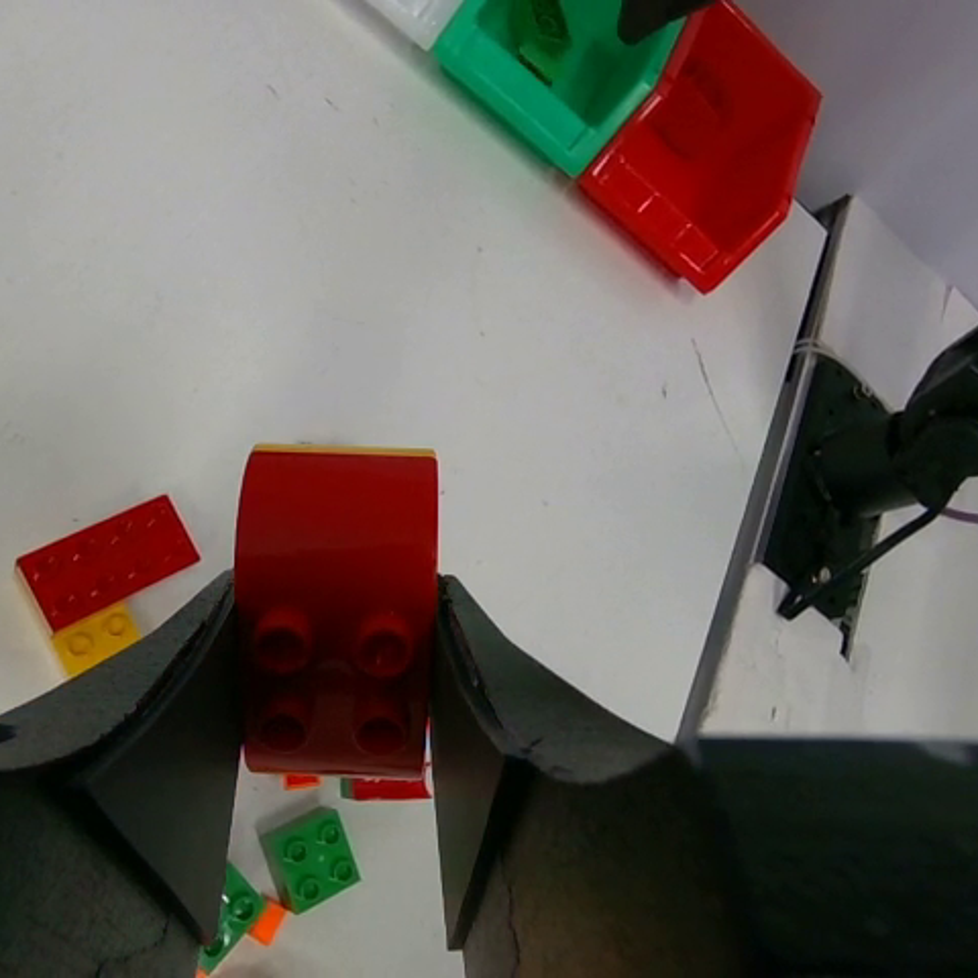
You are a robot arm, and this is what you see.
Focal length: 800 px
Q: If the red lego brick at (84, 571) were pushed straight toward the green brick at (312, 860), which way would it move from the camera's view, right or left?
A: right
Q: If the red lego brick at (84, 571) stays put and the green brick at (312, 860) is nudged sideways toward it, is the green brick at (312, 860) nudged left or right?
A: left
